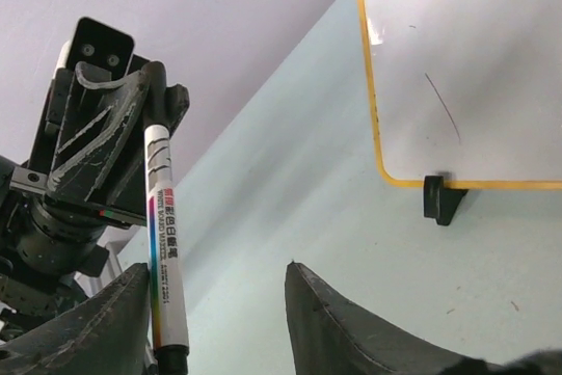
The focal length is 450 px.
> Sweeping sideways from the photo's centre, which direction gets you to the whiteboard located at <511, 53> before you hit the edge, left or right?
Right
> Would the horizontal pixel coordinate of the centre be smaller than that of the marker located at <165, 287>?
No
